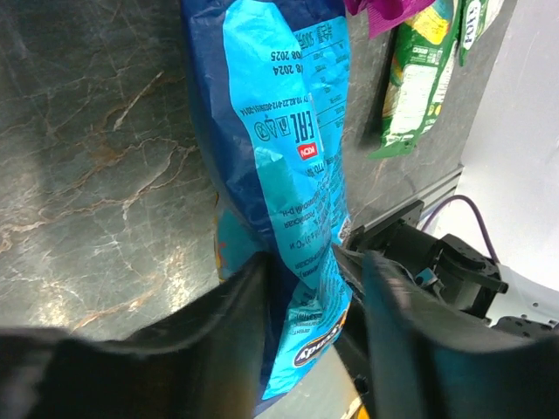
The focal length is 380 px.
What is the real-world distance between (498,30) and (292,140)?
562 millimetres

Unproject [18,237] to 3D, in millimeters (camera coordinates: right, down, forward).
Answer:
(-104, 11, 162)

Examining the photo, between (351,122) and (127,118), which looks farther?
(351,122)

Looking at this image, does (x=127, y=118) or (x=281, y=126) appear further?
(x=127, y=118)

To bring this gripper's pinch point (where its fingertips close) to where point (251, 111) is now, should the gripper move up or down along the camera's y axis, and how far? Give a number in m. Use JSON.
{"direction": "up", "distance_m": 0.052}

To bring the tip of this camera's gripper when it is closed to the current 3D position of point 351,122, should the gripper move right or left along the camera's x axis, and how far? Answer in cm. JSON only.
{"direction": "right", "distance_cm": 4.8}

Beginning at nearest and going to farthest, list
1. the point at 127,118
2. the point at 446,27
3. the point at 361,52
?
the point at 127,118 → the point at 361,52 → the point at 446,27

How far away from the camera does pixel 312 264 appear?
0.484 ft

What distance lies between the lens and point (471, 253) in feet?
1.394

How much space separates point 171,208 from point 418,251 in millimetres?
339

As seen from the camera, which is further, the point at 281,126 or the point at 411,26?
the point at 411,26

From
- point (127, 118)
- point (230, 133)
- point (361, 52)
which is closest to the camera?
point (230, 133)

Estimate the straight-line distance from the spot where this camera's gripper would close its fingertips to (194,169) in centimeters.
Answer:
9.8

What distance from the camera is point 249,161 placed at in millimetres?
131

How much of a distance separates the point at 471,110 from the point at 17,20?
60.9 centimetres

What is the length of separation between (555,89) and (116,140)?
668 millimetres

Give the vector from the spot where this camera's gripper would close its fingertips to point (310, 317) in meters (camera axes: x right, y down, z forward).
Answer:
(-0.001, 0.025, 0.005)

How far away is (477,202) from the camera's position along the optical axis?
0.700 m

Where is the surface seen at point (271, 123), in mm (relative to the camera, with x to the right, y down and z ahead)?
(-3, -30, 131)

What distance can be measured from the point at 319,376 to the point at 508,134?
0.520 m

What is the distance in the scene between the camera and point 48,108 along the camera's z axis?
150 mm

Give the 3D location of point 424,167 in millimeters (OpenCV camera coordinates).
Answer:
(207, -60, 517)

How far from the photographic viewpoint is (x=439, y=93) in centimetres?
36.8

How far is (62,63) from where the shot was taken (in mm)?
147

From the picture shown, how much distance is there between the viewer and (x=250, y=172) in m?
0.132

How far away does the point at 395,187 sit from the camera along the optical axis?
18.14 inches

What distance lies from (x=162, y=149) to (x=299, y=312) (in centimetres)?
10.5
